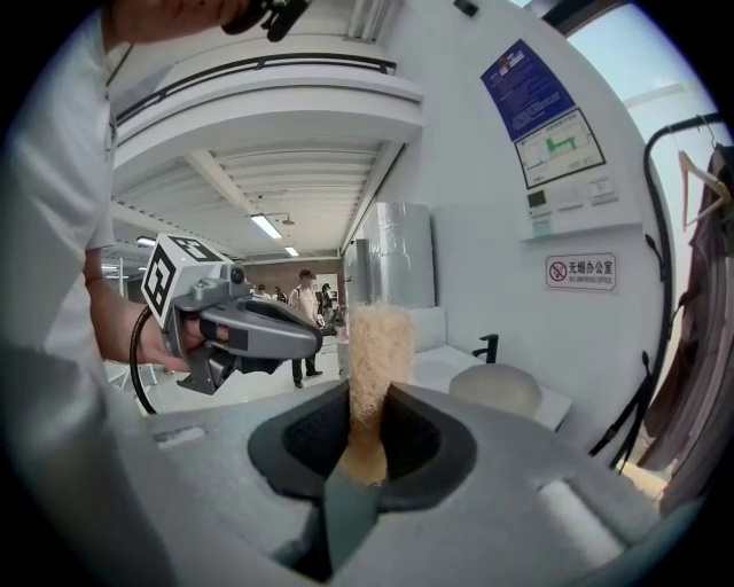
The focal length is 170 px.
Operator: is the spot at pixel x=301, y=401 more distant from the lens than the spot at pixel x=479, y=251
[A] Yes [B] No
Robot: [B] No
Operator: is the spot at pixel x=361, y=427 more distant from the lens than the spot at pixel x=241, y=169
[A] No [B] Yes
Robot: [A] No
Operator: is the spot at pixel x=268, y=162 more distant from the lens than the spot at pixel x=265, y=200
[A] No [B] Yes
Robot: [A] No
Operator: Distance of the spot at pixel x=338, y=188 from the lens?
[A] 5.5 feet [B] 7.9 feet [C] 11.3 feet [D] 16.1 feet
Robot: [B] 7.9 feet
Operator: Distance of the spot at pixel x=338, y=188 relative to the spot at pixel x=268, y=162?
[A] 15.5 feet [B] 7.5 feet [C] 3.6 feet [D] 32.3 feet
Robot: [C] 3.6 feet
